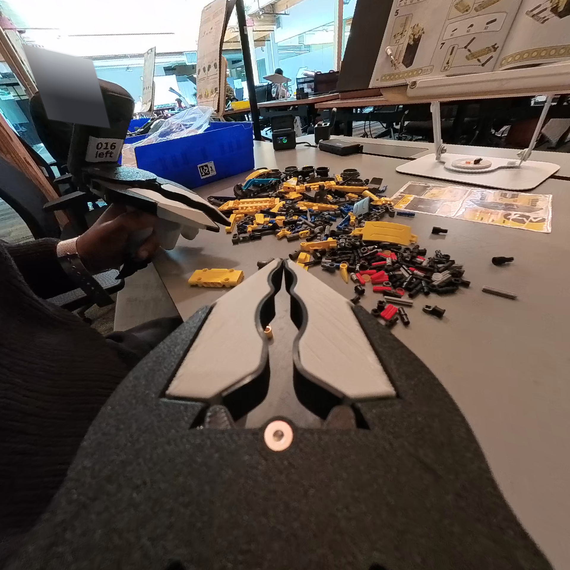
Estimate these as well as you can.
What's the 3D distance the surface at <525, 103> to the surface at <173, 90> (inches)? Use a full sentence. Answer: The surface at <525, 103> and the surface at <173, 90> sit about 229.1in from each other.
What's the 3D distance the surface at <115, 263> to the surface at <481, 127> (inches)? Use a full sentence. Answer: The surface at <115, 263> and the surface at <481, 127> sit about 88.1in from each other.
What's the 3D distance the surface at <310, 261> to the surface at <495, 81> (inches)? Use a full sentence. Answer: The surface at <310, 261> and the surface at <495, 81> sit about 13.9in from each other.
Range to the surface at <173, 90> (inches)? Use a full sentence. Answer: The surface at <173, 90> sits 190.0in from the camera.
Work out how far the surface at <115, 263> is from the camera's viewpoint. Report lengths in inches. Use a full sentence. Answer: The depth of the surface at <115, 263> is 12.5in.
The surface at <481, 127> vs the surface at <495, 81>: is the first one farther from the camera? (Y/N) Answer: Y.
